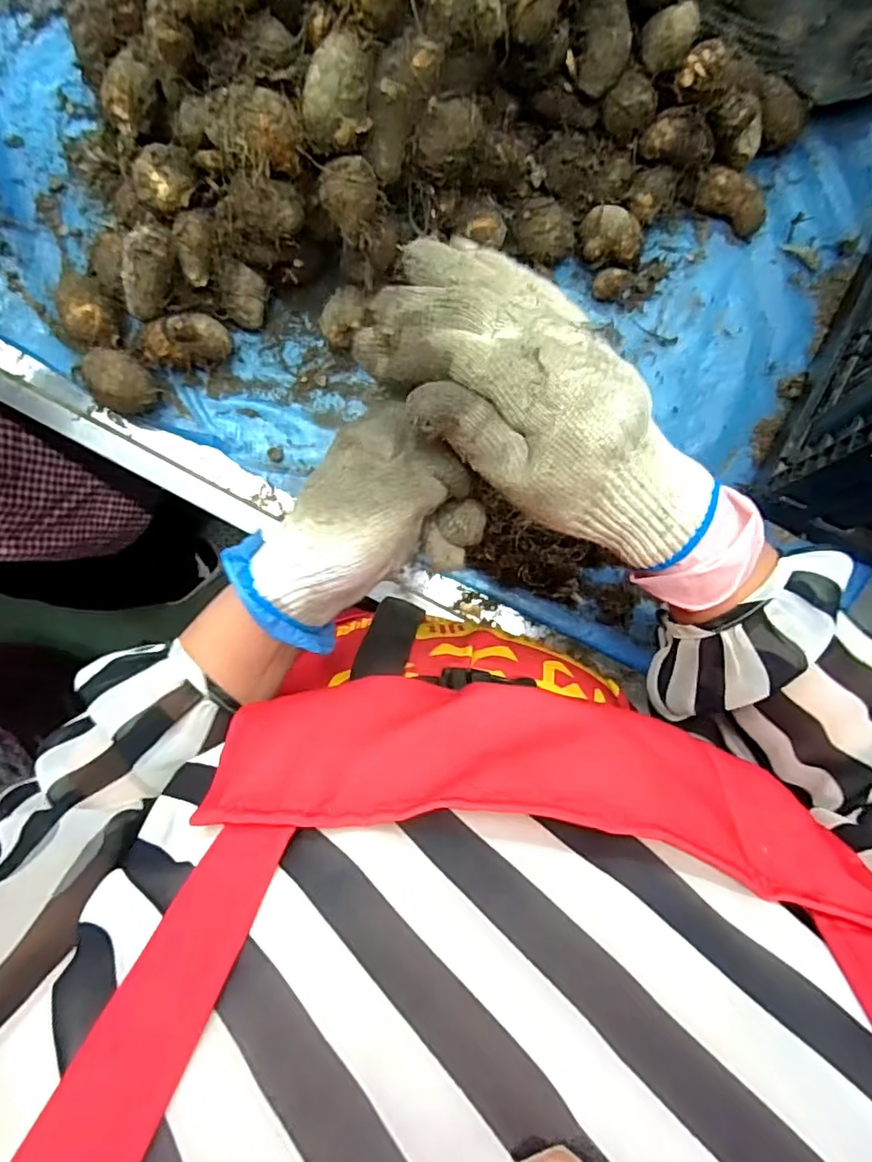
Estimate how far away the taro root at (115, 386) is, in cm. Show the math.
Opposite edges: (86, 352), (151, 411)
True size: about 7.0 cm
Apparent size = sqrt((151 - 86)^2 + (411 - 352)^2) = 88 px
Focal length: about 580 px
Depth = focal length * true size / apparent size = 580 * 7.0 / 88 = 46.1 cm
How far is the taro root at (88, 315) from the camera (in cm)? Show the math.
Opposite edges: (87, 275), (87, 349)
True size: about 6.1 cm
Apparent size = 349 - 275 = 74 px
Depth = focal length * true size / apparent size = 580 * 6.1 / 74 = 47.8 cm
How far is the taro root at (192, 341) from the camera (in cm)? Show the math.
Opposite edges: (141, 346), (230, 336)
True size: about 7.2 cm
Apparent size = sqrt((230 - 141)^2 + (346 - 336)^2) = 90 px
Depth = focal length * true size / apparent size = 580 * 7.2 / 90 = 46.4 cm
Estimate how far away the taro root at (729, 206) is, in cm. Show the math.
Opposite edges: (697, 179), (764, 220)
True size: about 6.6 cm
Apparent size = sqrt((764 - 697)^2 + (220 - 179)^2) = 79 px
Depth = focal length * true size / apparent size = 580 * 6.6 / 79 = 48.5 cm
